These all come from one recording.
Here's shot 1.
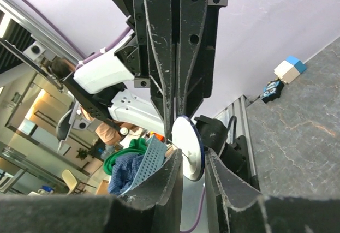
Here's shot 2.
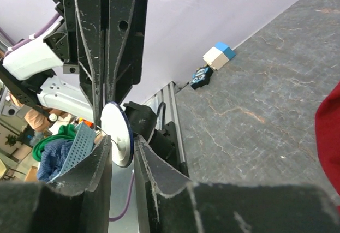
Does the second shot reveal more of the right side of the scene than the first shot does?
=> Yes.
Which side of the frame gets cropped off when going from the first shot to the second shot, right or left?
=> Left.
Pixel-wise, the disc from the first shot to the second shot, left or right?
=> Left.
